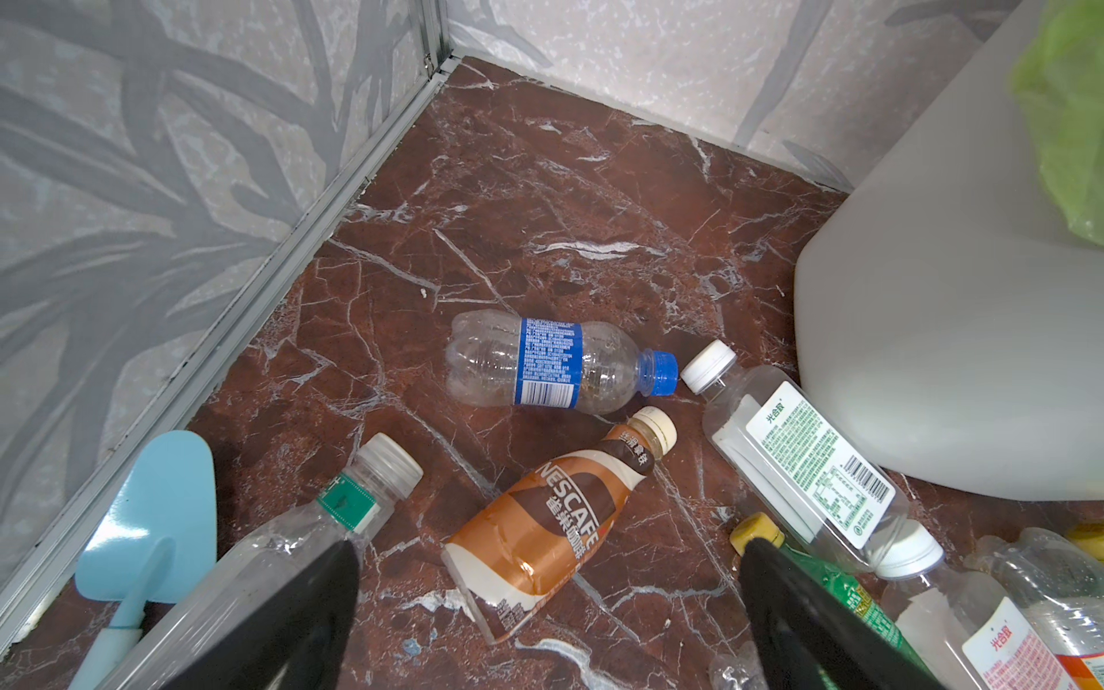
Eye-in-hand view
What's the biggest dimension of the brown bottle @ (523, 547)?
about 16.1cm

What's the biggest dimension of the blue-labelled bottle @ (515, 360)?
about 15.6cm

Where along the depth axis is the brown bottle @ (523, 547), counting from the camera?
about 20.2cm

